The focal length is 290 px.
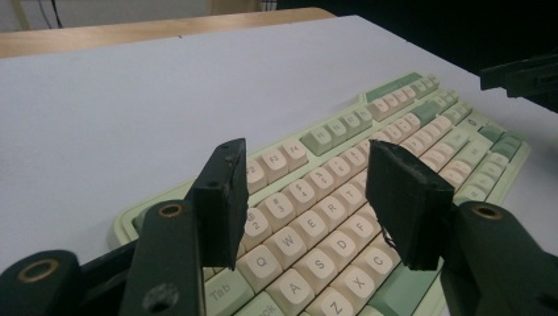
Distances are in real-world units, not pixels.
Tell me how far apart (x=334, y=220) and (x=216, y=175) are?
0.103 metres

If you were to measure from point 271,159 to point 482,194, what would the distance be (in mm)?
163

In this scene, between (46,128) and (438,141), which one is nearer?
(46,128)

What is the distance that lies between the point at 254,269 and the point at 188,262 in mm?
84

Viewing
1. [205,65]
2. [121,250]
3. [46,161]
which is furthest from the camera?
[205,65]

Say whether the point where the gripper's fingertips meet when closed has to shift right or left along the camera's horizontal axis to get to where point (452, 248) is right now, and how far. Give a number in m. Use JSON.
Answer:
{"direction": "right", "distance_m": 0.033}

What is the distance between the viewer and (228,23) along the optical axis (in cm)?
46.5

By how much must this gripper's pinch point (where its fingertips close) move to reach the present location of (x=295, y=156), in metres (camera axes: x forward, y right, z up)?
(0.077, 0.001, 0.003)

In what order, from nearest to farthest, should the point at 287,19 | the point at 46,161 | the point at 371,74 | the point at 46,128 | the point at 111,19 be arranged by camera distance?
the point at 46,161
the point at 46,128
the point at 371,74
the point at 287,19
the point at 111,19

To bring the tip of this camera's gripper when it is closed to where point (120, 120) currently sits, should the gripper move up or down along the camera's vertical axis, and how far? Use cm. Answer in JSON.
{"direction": "up", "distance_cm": 3.3}

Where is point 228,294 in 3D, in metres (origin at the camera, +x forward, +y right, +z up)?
(0.124, -0.022, -0.059)

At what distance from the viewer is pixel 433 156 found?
23.3cm

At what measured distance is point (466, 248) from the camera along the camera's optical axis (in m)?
0.061

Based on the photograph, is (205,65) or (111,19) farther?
(111,19)

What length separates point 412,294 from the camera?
146 millimetres

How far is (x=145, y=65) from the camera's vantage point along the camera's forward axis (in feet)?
0.985

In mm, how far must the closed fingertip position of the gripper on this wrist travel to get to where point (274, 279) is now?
64

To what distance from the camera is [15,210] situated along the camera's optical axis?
0.162 m

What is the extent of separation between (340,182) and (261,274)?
0.275 feet

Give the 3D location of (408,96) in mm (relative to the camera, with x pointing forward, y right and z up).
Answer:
(287, 130, 62)

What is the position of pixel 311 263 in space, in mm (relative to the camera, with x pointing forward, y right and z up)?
(143, 16, -53)

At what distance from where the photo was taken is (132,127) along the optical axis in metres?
0.230

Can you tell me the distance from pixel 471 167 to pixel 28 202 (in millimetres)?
315

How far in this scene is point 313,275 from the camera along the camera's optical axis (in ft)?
0.456

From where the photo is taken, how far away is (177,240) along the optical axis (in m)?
0.063

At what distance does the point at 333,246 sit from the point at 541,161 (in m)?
0.314

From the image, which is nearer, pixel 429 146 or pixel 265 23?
pixel 429 146
